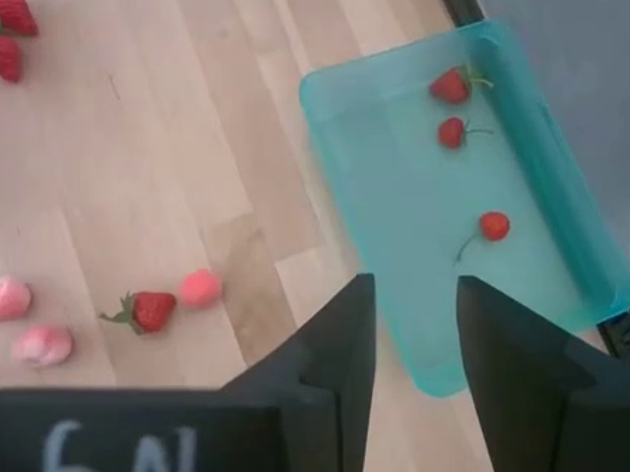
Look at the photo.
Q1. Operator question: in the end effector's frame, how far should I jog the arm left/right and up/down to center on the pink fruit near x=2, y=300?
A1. Move 26.6 cm left and 10.4 cm down.

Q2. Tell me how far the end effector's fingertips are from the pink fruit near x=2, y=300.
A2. It's 34.1 cm.

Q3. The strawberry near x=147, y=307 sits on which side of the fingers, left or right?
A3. Left!

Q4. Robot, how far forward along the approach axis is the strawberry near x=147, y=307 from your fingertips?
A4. Estimated 20.0 cm.

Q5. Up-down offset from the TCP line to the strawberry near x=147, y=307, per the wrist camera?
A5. Nudge it 11.7 cm down.

